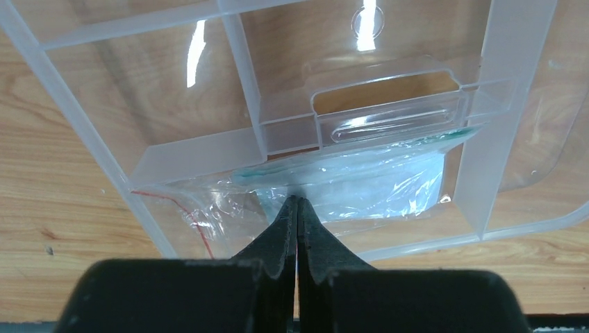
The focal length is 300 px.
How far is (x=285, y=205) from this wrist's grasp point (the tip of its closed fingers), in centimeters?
1.7

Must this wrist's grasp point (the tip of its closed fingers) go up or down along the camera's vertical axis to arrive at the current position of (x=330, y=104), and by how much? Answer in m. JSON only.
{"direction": "up", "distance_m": 0.044}

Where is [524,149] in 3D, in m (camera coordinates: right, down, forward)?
(0.111, -0.010, 0.147)

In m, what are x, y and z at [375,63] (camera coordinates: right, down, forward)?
(0.029, -0.041, 0.116)

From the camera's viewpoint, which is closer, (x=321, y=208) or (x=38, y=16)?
(x=38, y=16)

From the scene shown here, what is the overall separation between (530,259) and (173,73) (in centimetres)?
24.6

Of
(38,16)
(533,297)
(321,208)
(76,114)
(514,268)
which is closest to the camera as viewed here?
(38,16)

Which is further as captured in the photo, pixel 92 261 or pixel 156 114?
pixel 92 261

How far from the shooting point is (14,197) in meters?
0.14

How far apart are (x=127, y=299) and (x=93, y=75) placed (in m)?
0.11

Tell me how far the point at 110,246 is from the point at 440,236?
0.19 metres

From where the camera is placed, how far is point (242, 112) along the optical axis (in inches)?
4.87

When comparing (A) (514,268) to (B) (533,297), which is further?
(B) (533,297)

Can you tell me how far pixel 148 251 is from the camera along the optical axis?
169 mm

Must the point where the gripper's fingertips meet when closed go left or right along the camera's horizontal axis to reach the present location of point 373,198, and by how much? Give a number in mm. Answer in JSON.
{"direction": "right", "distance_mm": 38}

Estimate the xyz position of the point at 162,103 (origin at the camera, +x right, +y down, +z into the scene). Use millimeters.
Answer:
(-54, -26, 119)

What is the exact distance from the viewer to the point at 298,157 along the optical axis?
0.425ft

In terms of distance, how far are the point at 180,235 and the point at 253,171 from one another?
0.222 ft

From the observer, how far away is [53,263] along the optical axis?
0.17m

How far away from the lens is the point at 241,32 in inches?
4.17

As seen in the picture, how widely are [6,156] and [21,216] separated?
0.04 metres

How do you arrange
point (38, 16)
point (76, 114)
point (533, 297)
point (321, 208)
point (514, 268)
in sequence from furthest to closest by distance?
point (533, 297) > point (514, 268) > point (321, 208) > point (76, 114) > point (38, 16)

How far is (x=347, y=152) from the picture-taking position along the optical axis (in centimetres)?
13.0

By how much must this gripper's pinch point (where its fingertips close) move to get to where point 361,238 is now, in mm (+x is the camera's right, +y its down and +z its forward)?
(38, 23, 27)

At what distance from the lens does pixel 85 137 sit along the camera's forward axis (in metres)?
0.12

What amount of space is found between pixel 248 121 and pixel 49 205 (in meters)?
0.11

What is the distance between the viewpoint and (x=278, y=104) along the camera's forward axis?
0.12m
